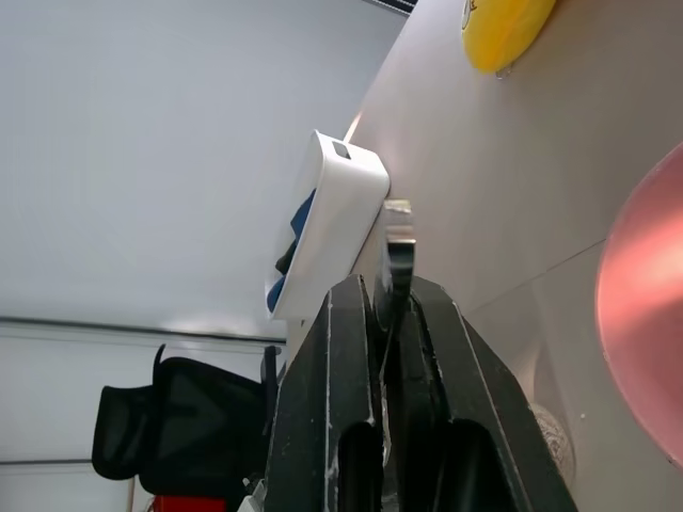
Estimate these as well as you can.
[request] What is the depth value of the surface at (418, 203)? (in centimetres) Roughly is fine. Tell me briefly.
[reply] The depth of the surface at (418, 203) is 42 centimetres.
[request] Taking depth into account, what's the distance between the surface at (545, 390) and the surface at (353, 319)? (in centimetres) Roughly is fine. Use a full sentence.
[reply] A string stretched from the surface at (545, 390) to the surface at (353, 319) would measure 22 centimetres.
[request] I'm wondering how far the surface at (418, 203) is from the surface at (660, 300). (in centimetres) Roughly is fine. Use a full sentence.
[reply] The segment joining the surface at (660, 300) and the surface at (418, 203) has a length of 27 centimetres.
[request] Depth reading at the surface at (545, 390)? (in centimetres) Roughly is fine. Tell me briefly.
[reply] The surface at (545, 390) is at a depth of 24 centimetres.
